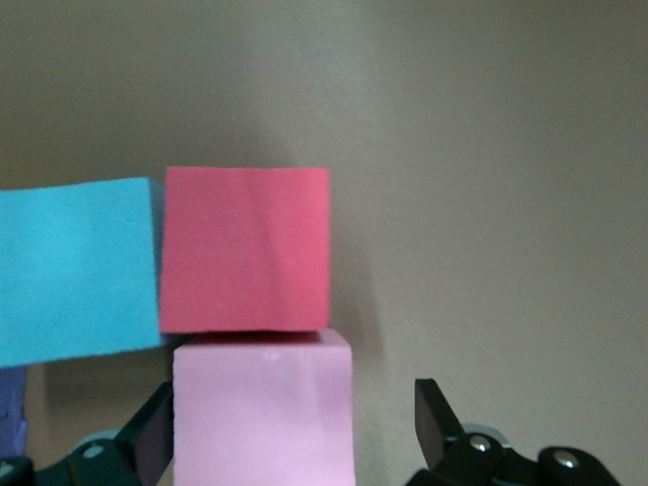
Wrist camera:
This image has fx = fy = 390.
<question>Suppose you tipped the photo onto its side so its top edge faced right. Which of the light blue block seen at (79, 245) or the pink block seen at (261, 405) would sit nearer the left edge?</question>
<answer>the pink block</answer>
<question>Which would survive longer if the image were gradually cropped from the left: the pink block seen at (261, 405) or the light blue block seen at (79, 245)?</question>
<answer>the pink block</answer>
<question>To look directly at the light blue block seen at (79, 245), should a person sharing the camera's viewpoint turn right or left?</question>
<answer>left</answer>
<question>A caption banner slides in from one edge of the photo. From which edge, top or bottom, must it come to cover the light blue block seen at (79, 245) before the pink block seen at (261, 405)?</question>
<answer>top</answer>
